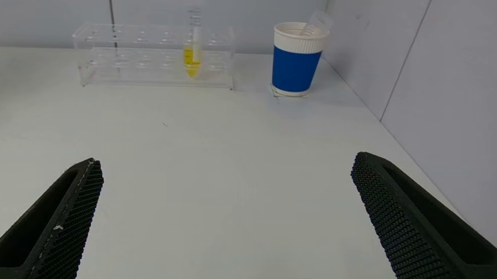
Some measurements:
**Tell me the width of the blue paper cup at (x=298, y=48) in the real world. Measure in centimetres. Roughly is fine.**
6 cm.

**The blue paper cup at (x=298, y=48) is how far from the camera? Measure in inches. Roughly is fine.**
18 in.

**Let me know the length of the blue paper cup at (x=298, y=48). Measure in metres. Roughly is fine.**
0.11 m.

